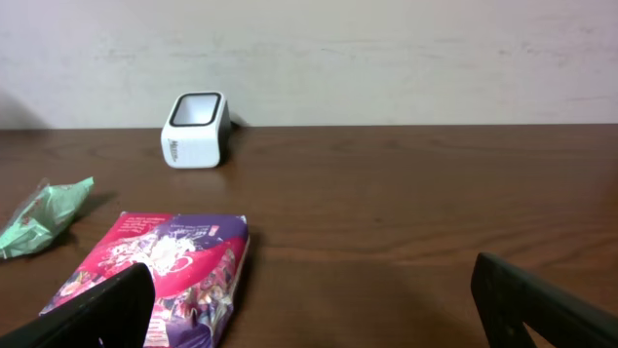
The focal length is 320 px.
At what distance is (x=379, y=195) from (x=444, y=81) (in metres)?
0.280

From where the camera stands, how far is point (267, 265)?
318mm

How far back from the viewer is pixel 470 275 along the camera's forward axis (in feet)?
0.975

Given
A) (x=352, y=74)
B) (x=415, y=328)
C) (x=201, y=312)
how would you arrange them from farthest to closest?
(x=352, y=74), (x=415, y=328), (x=201, y=312)

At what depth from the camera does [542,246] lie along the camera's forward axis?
1.060ft

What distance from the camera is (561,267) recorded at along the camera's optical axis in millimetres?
299

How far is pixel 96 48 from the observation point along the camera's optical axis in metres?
0.573

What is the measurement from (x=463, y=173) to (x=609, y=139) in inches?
11.14

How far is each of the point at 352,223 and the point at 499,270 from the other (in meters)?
0.284

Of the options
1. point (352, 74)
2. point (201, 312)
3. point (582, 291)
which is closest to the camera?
point (201, 312)

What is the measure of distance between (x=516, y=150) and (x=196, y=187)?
1.616ft

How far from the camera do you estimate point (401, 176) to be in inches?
17.55

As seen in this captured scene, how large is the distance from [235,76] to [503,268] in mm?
569

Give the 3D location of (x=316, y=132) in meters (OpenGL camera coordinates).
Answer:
(0.013, 0.078, -0.590)

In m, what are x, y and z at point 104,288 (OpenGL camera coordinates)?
(-0.049, -0.027, -0.075)

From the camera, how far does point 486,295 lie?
90mm

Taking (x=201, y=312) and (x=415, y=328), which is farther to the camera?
(x=415, y=328)

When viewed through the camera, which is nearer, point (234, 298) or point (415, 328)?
point (415, 328)

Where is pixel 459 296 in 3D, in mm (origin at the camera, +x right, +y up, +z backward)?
(132, -108, -278)

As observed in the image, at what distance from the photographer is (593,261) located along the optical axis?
30.5 centimetres

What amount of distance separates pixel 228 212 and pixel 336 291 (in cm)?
17.4

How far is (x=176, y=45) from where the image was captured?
0.559 meters

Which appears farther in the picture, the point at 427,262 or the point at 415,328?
the point at 427,262
